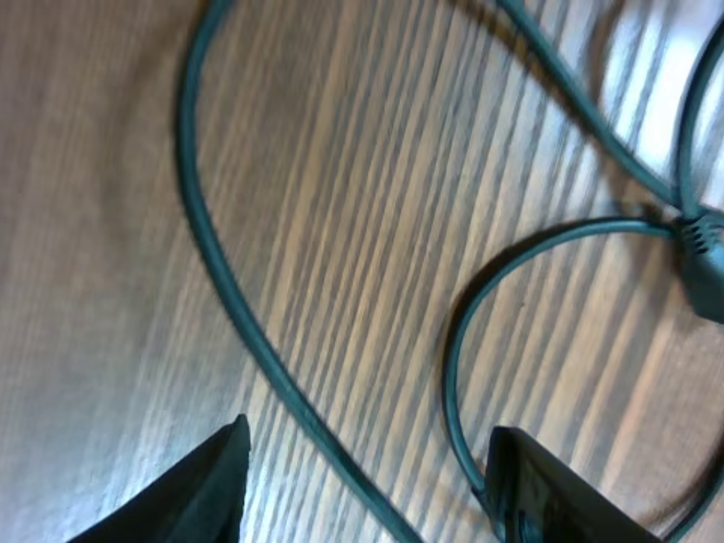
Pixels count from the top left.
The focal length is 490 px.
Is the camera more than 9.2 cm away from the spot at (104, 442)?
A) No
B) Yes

B

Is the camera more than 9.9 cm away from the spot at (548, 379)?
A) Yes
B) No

A

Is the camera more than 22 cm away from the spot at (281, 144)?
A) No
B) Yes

A

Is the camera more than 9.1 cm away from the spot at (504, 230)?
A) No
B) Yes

B

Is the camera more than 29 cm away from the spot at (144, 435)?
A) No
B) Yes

A

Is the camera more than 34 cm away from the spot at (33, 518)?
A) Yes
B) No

B

